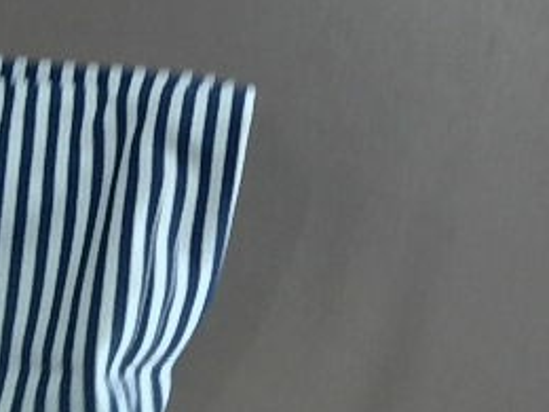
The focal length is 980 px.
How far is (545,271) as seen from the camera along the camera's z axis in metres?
0.27

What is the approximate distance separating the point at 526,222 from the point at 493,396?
4.8 centimetres

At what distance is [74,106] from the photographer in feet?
0.81

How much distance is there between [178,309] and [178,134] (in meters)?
0.04

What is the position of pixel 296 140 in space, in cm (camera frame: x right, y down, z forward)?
(0.6, -1.7, 26.3)

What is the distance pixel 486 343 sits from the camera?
26.6 cm

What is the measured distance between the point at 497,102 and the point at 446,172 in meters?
0.02

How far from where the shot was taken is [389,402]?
0.852ft

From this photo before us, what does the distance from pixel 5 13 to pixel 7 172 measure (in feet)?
0.14

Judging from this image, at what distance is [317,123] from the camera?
0.867ft

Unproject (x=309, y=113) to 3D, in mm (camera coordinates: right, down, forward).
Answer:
(9, -25, 264)

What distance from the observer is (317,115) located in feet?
0.87

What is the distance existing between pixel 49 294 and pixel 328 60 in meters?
0.10

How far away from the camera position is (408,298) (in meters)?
0.26

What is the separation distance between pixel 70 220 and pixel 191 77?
0.05 metres

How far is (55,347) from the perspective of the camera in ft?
0.76

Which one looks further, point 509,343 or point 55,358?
point 509,343

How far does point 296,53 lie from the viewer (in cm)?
26.5

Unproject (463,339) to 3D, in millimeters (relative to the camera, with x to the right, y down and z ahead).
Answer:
(50, 36, 265)

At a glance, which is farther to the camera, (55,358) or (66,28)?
(66,28)
